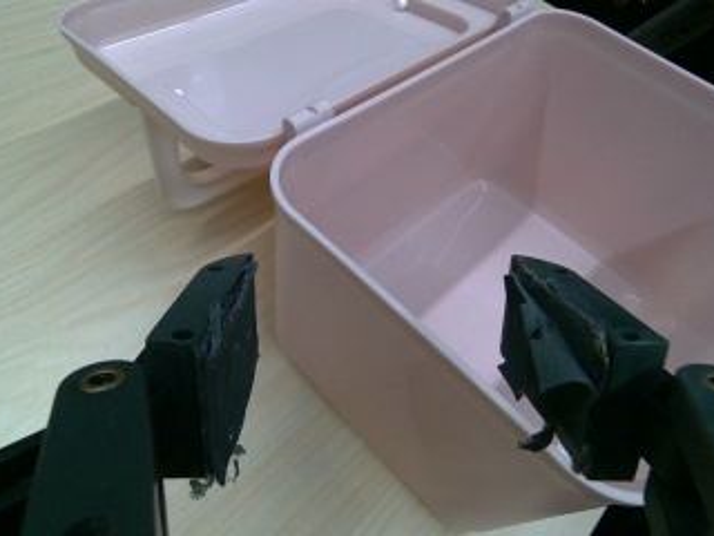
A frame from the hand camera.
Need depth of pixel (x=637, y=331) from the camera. 2.9 in or so.
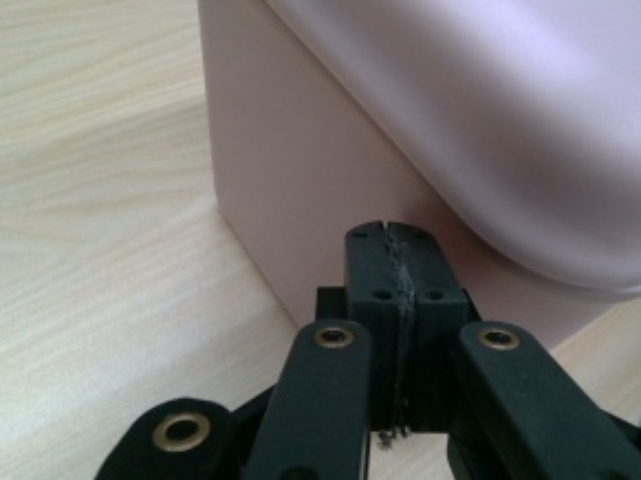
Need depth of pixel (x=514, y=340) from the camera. 2.8 in or so.
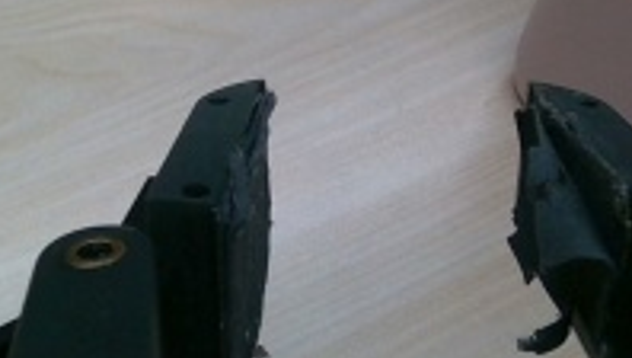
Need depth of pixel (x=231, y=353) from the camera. 3.2 in or so.
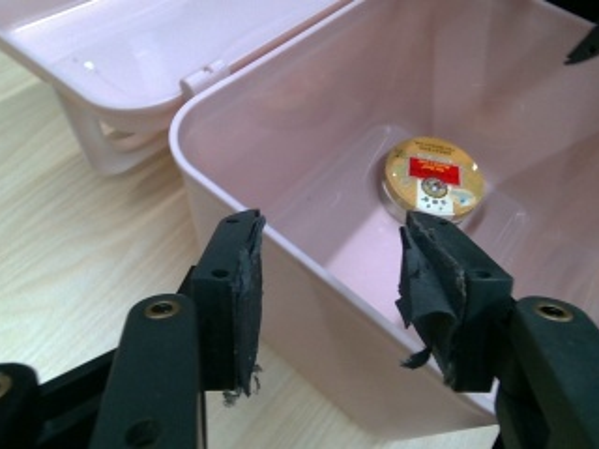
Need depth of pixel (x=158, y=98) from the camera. 6.5 in or so.
